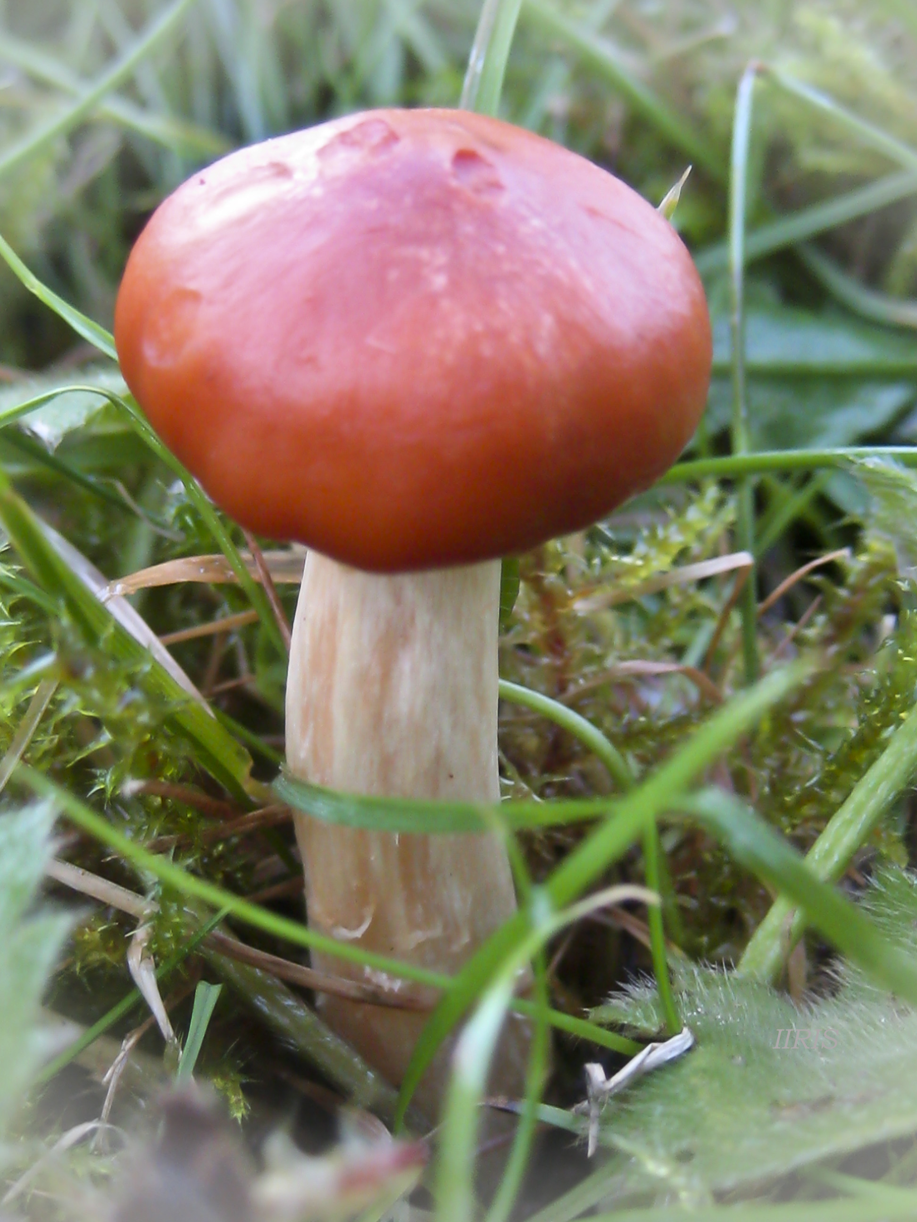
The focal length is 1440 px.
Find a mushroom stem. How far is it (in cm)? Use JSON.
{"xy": [399, 742], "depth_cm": 10.8}
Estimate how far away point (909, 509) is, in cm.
12.1
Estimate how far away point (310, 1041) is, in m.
0.110
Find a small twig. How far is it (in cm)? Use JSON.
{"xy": [236, 947], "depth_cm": 10.9}
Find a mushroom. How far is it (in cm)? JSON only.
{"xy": [409, 455], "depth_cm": 8.7}
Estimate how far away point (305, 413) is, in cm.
8.7
